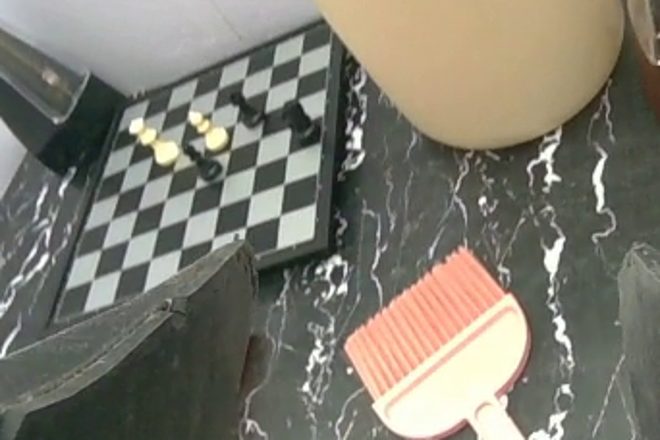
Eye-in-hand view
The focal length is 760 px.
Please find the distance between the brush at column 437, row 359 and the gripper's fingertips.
about 386 mm

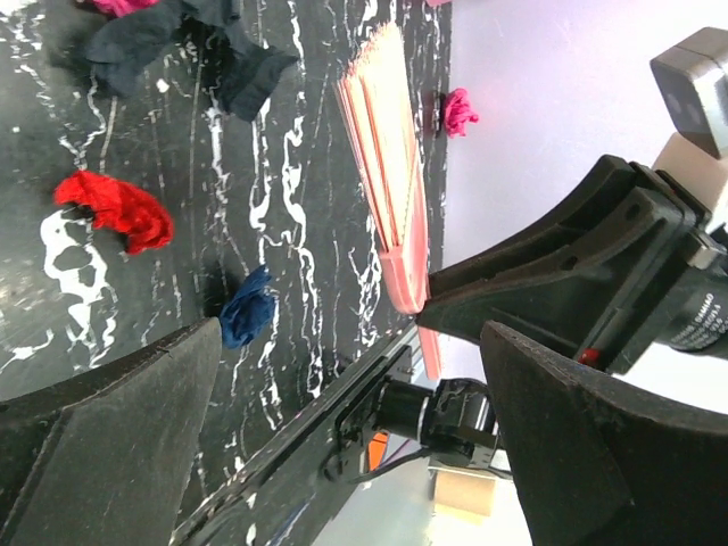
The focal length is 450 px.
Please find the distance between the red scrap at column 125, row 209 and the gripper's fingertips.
about 125 mm

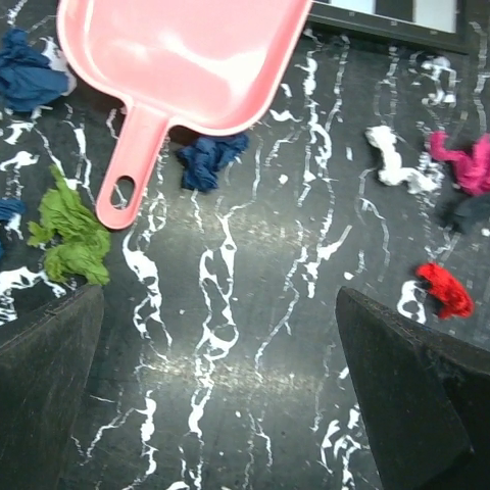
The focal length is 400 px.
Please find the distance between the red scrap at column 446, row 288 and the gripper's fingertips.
about 243 mm

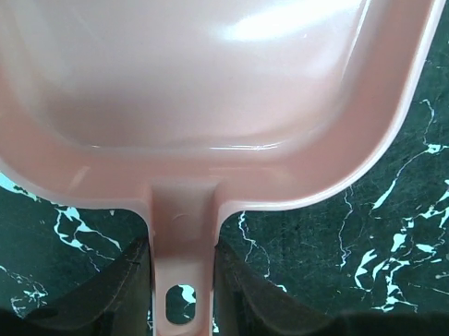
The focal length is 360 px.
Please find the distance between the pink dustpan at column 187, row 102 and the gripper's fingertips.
about 57 mm

